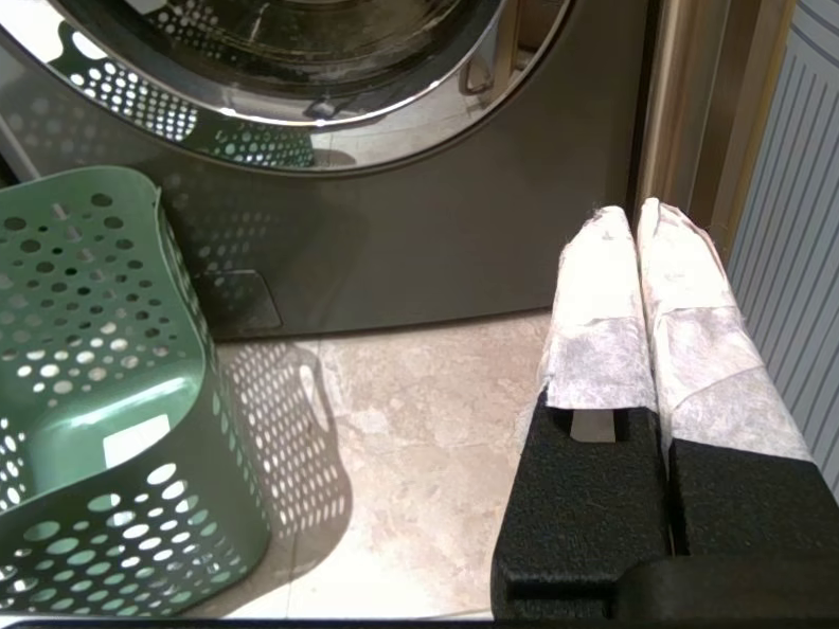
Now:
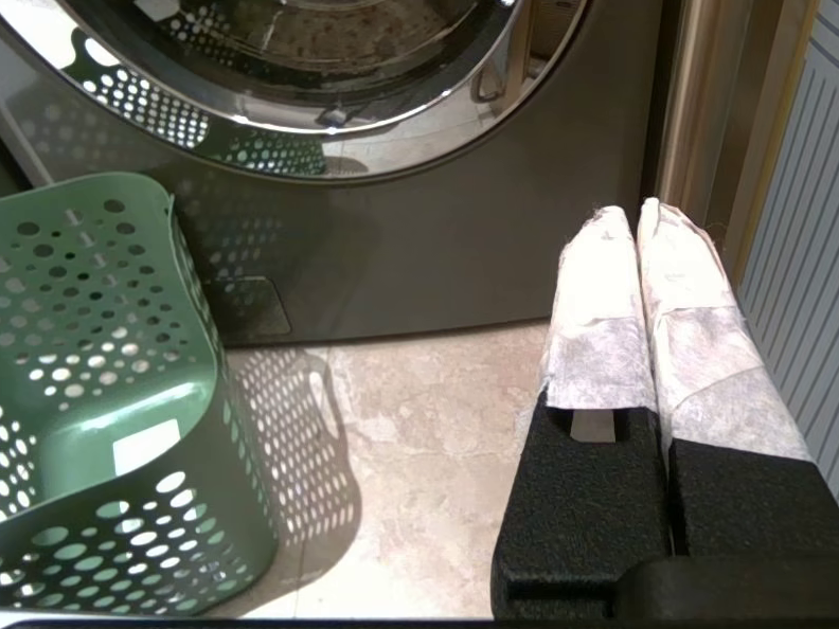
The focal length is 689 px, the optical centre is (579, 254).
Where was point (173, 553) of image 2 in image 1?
[165, 545]
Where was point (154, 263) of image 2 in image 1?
[142, 257]
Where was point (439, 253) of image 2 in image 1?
[429, 246]
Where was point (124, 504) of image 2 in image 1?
[115, 497]
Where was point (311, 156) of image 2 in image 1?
[300, 148]
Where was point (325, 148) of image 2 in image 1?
[314, 141]
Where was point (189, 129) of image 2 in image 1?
[177, 123]
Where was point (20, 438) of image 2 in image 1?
[9, 435]
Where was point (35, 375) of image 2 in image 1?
[23, 371]
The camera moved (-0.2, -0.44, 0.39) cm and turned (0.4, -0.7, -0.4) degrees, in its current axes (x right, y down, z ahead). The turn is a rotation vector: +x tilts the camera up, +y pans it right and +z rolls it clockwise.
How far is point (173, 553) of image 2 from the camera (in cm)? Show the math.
Match in image 1: (165, 545)
Lens distortion: small
With the camera's turn undone = (165, 545) rotated by (-0.4, 0.7, 0.4) degrees = (173, 546)
Parallax in y = 546 - 553 = -7 px, too small to triangulate
Depth ≈ 55.8 cm
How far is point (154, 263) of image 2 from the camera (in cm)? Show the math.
Match in image 1: (142, 257)
Lens distortion: small
With the camera's turn undone = (142, 257) rotated by (-0.4, 0.7, 0.4) degrees = (154, 259)
Parallax in y = 259 - 263 = -4 px, too small to triangulate
Depth ≈ 74.4 cm
